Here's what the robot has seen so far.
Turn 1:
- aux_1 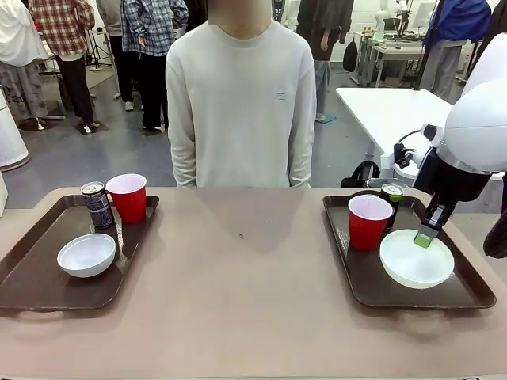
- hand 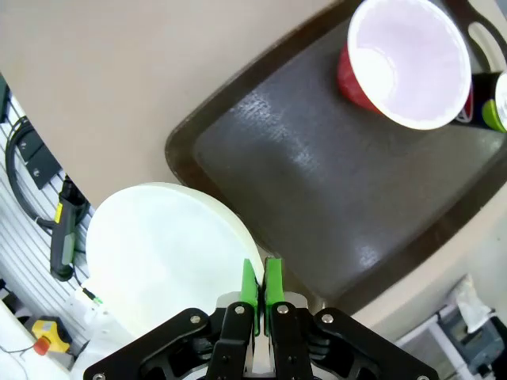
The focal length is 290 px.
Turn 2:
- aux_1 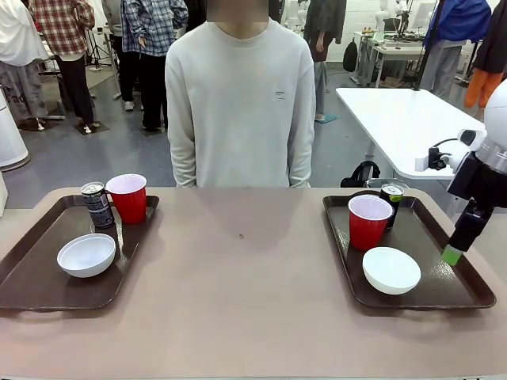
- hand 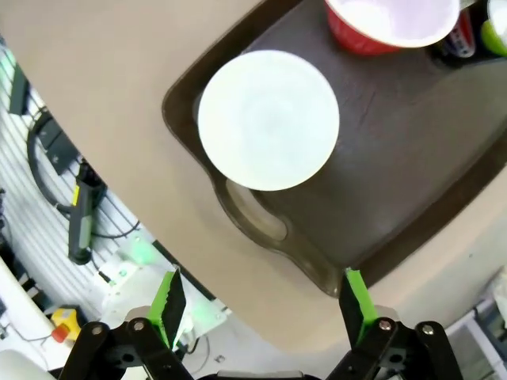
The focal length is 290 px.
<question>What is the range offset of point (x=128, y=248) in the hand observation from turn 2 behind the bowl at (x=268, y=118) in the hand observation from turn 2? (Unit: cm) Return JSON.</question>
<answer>{"value_cm": 27.6}</answer>
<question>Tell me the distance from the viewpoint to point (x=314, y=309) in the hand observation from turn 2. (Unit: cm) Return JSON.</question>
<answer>{"value_cm": 33.0}</answer>
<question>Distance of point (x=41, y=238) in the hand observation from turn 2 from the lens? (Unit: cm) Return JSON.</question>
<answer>{"value_cm": 54.7}</answer>
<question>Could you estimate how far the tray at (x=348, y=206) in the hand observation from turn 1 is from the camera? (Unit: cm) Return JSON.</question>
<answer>{"value_cm": 30.0}</answer>
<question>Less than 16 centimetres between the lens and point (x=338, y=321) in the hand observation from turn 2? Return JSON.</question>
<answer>{"value": false}</answer>
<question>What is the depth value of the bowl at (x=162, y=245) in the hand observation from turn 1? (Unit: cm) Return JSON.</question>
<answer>{"value_cm": 17.9}</answer>
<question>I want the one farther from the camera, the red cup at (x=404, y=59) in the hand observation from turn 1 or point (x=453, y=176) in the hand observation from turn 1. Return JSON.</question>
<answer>{"value": "point (x=453, y=176) in the hand observation from turn 1"}</answer>
